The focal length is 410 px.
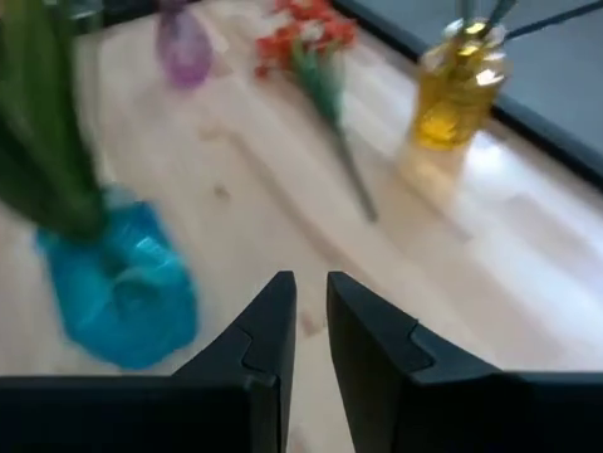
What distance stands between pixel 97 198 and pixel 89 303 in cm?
5.1

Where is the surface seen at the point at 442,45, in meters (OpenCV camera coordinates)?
(0.120, -0.153, 0.350)

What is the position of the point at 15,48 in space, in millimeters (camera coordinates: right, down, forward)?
(-91, -57, 124)

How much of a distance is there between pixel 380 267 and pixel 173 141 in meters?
0.238

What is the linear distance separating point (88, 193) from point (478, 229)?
285mm

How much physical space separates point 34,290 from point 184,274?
16.4 centimetres

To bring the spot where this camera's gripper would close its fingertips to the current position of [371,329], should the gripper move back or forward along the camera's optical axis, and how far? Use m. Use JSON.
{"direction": "back", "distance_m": 0.036}

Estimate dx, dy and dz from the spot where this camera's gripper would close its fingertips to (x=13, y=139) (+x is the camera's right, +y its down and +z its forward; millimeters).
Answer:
(-101, -46, 20)

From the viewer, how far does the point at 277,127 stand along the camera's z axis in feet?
1.356

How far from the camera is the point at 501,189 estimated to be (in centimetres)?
36.1

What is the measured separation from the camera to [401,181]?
36.7cm

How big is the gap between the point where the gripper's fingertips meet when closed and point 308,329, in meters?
0.182

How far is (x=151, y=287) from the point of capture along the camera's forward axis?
204 millimetres

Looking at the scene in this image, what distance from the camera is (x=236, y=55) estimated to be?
0.497 meters

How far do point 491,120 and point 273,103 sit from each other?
0.224 m

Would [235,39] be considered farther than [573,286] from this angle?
Yes

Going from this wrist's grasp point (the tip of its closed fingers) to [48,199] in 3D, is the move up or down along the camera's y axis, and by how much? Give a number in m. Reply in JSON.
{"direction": "up", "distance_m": 0.028}

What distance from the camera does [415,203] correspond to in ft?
1.153

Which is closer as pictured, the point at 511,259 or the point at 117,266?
the point at 117,266

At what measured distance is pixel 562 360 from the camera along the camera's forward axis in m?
0.271

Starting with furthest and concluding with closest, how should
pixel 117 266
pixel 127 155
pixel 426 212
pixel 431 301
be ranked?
pixel 127 155 > pixel 426 212 > pixel 431 301 > pixel 117 266

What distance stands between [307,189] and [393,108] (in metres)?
0.143

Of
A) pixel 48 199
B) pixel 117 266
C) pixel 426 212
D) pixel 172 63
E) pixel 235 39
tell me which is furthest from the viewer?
pixel 235 39

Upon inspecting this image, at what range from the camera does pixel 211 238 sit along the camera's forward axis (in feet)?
1.084

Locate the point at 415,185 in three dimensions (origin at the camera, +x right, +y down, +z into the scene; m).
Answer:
(0.099, -0.036, 0.363)

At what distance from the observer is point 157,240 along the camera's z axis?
8.64 inches

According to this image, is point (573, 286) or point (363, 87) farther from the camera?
point (363, 87)
